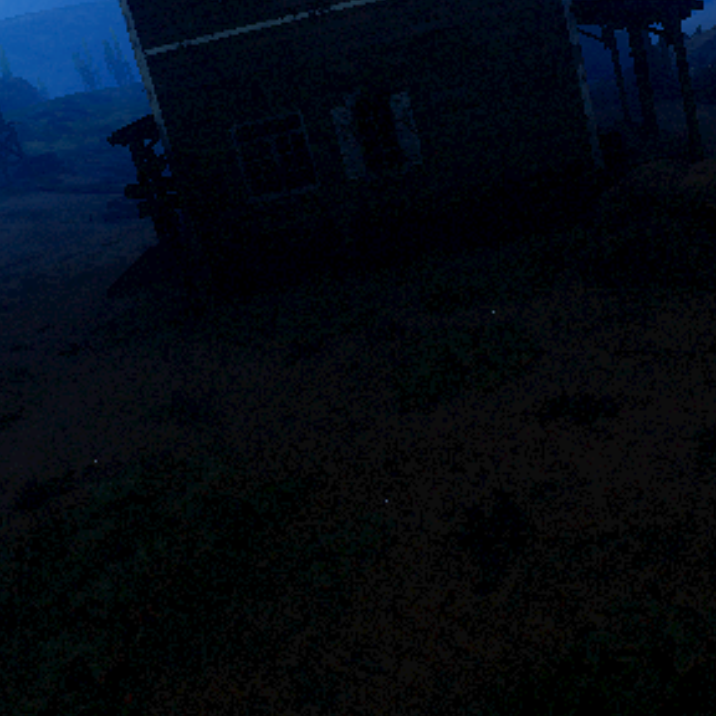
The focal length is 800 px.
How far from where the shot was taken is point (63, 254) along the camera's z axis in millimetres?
29579

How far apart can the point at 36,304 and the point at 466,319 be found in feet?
46.3

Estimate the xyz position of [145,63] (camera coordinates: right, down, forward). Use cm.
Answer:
(-394, -551, 1462)

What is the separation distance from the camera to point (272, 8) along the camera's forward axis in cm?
1398

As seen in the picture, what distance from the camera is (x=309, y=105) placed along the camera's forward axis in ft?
47.8

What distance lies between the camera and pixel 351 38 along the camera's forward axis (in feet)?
45.9

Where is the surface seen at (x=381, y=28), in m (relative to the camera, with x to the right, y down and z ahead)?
(0.42, -6.05, 13.87)

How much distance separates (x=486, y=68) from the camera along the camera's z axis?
13.9 meters

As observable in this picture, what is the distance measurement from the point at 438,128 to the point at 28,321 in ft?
35.7

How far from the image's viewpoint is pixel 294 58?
14274 mm

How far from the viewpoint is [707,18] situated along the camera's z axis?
6611 centimetres

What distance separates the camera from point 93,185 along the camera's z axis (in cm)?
4775

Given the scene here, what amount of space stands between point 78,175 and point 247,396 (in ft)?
141

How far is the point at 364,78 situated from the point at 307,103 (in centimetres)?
118

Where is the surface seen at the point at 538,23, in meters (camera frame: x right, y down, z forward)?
(3.28, -6.09, 13.47)

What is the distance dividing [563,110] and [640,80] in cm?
364

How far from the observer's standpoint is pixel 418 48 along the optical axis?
13912mm
